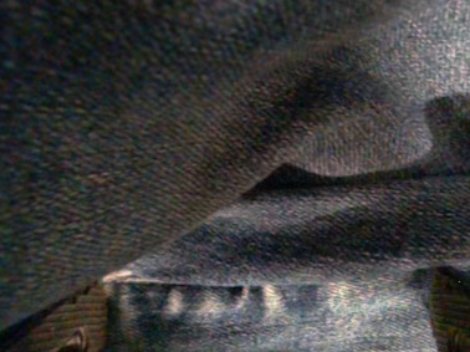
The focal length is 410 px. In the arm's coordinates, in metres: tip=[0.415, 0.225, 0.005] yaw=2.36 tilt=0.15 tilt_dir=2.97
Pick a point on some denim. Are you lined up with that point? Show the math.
Denim: pixel (286, 108)
Where the gripper would land: (264, 287)
Error right in the image ≈ 0.004 m
Error up in the image ≈ 0.044 m
Image right, in the arm's axes = (cos(yaw), sin(yaw)) = (cos(2.36), sin(2.36)) = (-0.710, 0.704)
Image up, in the arm's axes = (-sin(yaw), cos(yaw)) = (-0.704, -0.710)
Move = error right * image right + error up * image up = 0.004 * (-0.710, 0.704) + 0.044 * (-0.704, -0.710) = (-0.034, -0.028) m
Target = tip + move = (0.415, 0.225) + (-0.034, -0.028) = (0.381, 0.197) m
Distance to move = sqrt((-0.034)^2 + (-0.028)^2) = 0.044 m
Lined up (within 0.02 m)? 0.044 >= 0.02, so no
